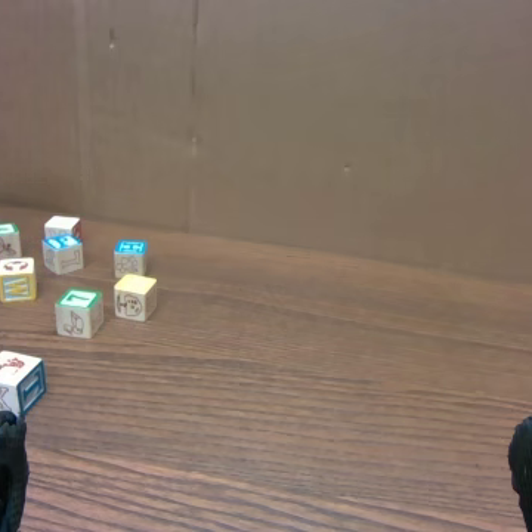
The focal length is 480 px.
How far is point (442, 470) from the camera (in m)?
0.329
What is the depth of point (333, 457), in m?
0.329
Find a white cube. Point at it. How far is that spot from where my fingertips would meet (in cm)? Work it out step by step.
Where the fingertips would meet: at (281, 440), depth ≈ 9.5 cm
White cube: at (61, 246), depth ≈ 49.7 cm
Ahead = object depth − fingertip depth = 49.7 − 9.5 = 40.2 cm
Right of the fingertips ≈ -23.0 cm
Down from the fingertips ≈ -5.4 cm
Total distance = √(ahead² + right² + down²) = √(40.2² + (-23.0)² + (-5.4)²) = 46.6 cm
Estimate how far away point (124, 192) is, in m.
0.637
